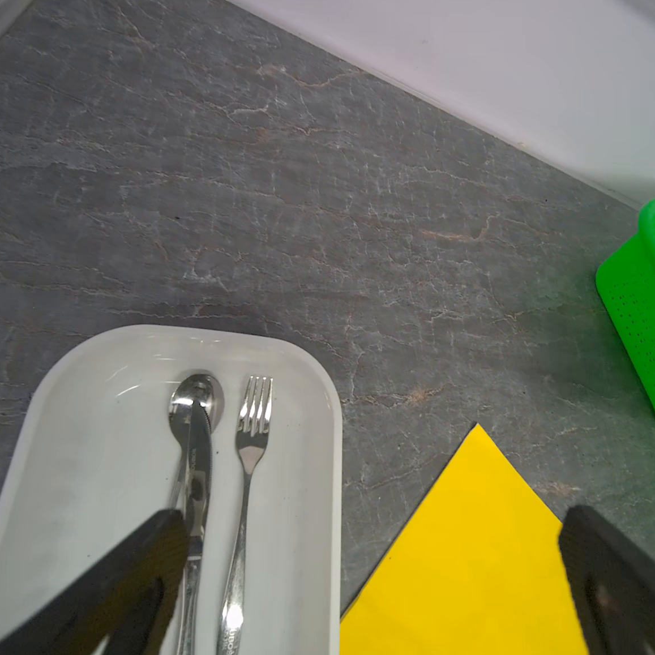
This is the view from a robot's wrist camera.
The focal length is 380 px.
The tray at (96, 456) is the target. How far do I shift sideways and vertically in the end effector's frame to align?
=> 16.9cm to the left / 9.7cm down
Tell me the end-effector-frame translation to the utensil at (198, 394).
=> 11.5cm to the left / 8.1cm down / 15.7cm forward
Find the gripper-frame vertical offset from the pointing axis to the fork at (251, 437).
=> 11.2cm down
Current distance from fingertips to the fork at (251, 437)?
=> 20.4cm
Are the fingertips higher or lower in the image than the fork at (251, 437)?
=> lower
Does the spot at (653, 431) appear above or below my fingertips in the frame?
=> above
